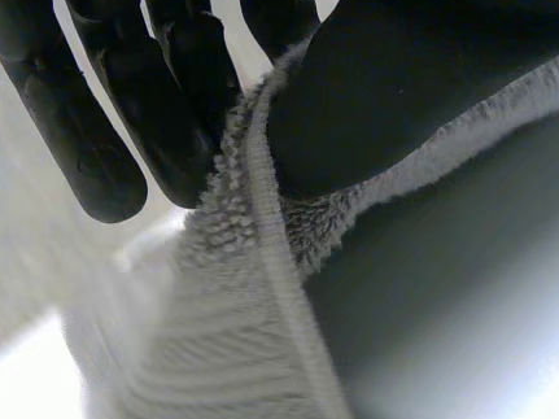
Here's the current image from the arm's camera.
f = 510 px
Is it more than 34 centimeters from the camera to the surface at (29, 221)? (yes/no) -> yes
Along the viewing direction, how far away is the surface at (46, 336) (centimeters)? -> 51.5 centimeters.
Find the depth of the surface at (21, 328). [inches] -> Roughly 21.6 inches.
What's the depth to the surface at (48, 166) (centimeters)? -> 55.3 centimeters, roughly.
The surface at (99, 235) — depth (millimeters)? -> I'd estimate 584 millimeters.
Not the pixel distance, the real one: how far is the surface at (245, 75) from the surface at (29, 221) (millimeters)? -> Approximately 320 millimeters.
